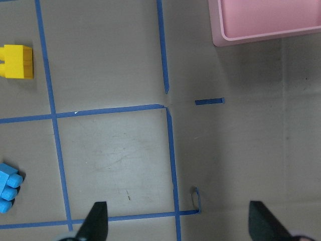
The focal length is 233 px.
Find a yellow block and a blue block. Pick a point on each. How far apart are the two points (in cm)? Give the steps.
Yellow block: pixel (17, 61), depth ≈ 44.3 cm
Blue block: pixel (7, 188), depth ≈ 48.2 cm
Gap in the image plane ≈ 25.8 cm
Depth gap = 48.2 − 44.3 = 3.9 cm
Total distance = √(gap in the image plane² + depth gap²) = √(25.8² + 3.9²) = 26.1 cm
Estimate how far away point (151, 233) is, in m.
0.518
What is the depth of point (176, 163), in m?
0.498
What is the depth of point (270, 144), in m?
0.490
